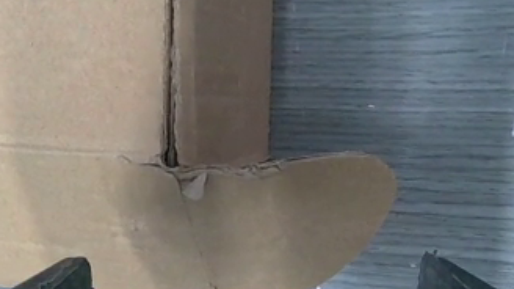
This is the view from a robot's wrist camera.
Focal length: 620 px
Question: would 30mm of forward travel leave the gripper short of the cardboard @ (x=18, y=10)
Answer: Yes.

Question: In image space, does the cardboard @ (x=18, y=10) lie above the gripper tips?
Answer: Yes.

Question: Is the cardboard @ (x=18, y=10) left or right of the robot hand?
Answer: From what I can see, left.

